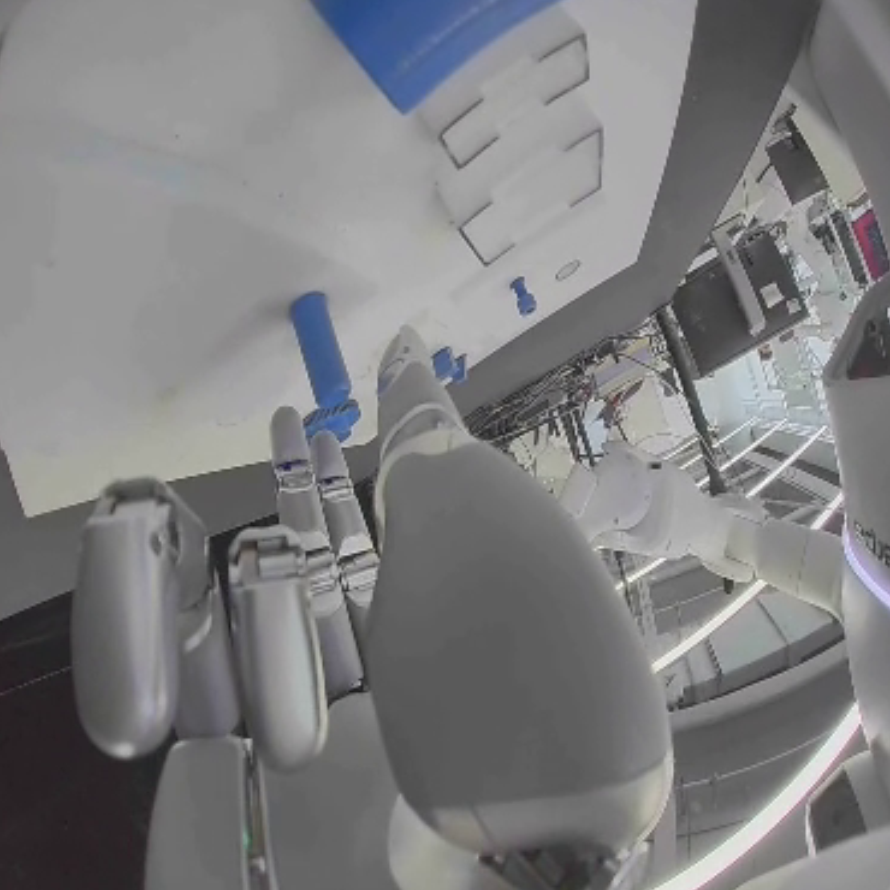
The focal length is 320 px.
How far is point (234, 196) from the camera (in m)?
0.07
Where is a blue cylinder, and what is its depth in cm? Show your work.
Pixel: (321, 349)
Opposite edges: (305, 297), (337, 405)
Apparent size = sqrt((337 - 305)^2 + (405 - 297)^2) = 113 px
Real size ≈ 4.2 cm
Depth = focal length * real size / apparent size = 320 * 4.2 / 113 = 11.9 cm
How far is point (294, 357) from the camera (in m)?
0.18
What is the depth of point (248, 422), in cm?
21.8
